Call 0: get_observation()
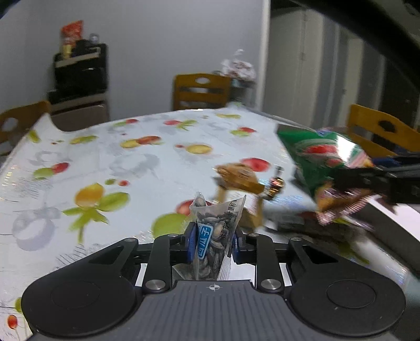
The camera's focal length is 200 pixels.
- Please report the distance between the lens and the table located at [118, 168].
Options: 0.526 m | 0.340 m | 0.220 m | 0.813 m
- 0.340 m
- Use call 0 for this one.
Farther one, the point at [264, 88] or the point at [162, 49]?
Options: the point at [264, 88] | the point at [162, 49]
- the point at [264, 88]
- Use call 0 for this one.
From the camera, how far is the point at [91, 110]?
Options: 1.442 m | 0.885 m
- 0.885 m
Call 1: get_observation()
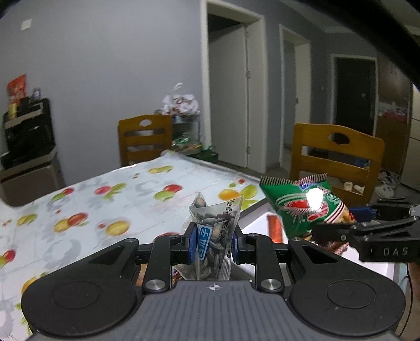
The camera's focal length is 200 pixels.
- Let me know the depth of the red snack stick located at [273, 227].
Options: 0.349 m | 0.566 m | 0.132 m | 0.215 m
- 0.349 m
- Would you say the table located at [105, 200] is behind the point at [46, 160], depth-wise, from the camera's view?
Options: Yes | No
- No
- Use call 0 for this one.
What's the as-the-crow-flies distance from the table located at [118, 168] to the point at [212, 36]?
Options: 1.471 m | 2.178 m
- 1.471 m
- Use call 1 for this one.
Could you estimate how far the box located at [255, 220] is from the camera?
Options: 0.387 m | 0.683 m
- 0.387 m
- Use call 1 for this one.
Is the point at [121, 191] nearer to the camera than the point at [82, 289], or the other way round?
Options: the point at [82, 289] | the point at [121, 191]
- the point at [82, 289]
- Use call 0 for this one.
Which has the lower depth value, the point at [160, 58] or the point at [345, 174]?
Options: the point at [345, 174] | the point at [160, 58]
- the point at [345, 174]
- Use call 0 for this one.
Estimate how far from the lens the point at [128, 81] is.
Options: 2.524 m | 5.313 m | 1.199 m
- 1.199 m
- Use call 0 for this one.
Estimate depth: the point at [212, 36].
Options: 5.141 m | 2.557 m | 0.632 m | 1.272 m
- 1.272 m
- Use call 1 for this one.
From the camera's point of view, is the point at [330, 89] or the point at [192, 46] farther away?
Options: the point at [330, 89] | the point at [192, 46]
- the point at [330, 89]
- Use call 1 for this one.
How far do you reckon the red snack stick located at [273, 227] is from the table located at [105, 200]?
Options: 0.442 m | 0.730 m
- 0.442 m
